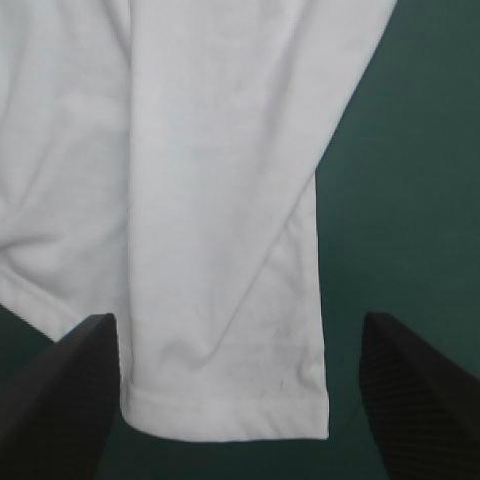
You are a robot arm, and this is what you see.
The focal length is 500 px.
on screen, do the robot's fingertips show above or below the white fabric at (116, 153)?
below
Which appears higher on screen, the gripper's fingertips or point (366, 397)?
the gripper's fingertips
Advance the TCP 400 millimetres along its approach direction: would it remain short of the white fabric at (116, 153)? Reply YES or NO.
NO
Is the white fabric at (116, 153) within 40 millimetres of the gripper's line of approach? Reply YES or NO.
NO
